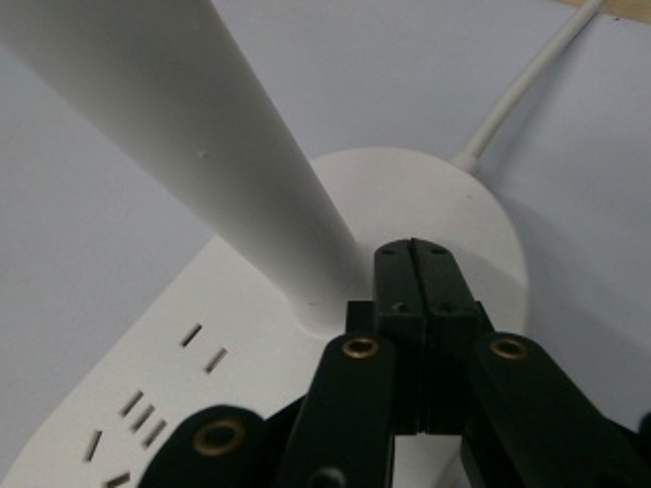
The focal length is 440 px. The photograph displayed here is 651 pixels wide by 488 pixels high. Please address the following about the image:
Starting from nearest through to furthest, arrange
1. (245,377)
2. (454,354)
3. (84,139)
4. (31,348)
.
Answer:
(454,354) < (245,377) < (31,348) < (84,139)

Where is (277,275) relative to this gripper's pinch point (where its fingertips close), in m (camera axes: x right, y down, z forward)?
(-0.029, 0.000, -0.013)

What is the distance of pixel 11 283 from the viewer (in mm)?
228

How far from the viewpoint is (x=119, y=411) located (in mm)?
131

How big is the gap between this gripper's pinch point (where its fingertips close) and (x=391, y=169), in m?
0.04

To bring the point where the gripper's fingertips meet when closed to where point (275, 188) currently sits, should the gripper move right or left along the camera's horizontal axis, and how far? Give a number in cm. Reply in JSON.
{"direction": "left", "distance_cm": 2.7}

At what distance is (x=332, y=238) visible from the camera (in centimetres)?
9.5

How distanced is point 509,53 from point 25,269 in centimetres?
24.9

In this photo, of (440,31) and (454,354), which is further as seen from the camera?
(440,31)

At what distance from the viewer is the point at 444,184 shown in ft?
0.42

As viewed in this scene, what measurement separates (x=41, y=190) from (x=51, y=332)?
96mm

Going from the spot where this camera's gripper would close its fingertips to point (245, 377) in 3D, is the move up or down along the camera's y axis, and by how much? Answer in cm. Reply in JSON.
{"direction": "down", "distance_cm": 3.0}

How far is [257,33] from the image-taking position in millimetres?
257

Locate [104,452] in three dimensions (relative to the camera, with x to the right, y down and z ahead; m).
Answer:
(-0.060, 0.057, 0.127)

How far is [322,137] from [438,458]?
0.15 meters

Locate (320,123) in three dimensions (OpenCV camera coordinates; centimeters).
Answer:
(-0.2, -5.5, 20.3)

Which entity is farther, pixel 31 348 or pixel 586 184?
pixel 31 348

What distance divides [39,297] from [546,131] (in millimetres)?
232

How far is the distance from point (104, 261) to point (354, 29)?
0.546ft

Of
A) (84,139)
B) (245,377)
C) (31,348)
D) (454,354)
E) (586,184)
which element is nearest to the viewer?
(454,354)

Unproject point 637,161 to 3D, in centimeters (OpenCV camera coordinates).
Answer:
(10.6, -2.8, 14.0)

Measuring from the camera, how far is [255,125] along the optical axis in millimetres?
67

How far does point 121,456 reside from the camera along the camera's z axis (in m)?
0.12

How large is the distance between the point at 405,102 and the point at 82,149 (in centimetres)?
18.7

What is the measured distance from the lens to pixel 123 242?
0.697 feet

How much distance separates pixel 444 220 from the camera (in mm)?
123

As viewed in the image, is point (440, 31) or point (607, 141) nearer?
point (607, 141)
